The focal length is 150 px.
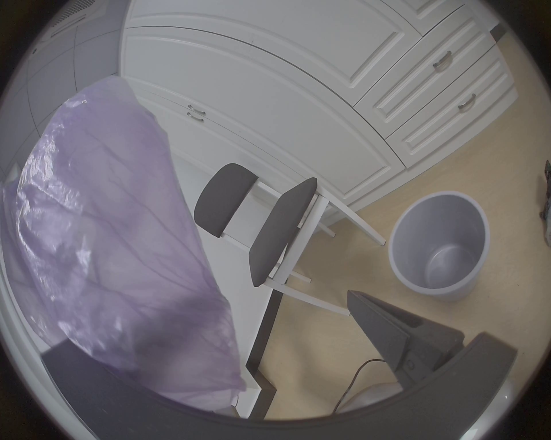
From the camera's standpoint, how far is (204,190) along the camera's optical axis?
727 millimetres

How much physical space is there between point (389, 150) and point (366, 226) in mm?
339

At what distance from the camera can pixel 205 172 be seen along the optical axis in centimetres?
95.8

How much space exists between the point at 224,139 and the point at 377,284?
3.216 feet

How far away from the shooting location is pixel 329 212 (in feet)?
2.99

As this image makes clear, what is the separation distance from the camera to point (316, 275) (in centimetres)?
85.8

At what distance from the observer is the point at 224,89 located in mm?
489

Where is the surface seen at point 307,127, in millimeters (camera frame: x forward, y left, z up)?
(547, -132, 386)

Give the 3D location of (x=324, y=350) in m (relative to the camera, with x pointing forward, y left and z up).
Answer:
(0.496, -0.212, -0.564)

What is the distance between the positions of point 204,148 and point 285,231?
0.74 meters

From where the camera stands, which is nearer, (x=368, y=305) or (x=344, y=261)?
(x=368, y=305)

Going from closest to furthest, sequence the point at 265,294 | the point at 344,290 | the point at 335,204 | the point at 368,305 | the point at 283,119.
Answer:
the point at 368,305 < the point at 335,204 < the point at 283,119 < the point at 344,290 < the point at 265,294

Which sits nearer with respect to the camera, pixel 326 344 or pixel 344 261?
pixel 326 344

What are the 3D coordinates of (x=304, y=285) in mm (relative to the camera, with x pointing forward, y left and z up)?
(905, -192, -419)

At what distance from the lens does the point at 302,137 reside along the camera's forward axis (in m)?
0.59

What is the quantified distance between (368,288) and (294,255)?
37.0 centimetres

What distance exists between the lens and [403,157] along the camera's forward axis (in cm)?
48.0

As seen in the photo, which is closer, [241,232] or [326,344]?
[326,344]

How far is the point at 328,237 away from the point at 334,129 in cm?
66.6

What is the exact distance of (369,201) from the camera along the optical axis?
739 mm

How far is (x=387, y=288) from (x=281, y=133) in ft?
2.50

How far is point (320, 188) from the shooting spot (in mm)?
468

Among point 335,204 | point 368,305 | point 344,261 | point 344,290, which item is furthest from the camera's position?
point 344,261
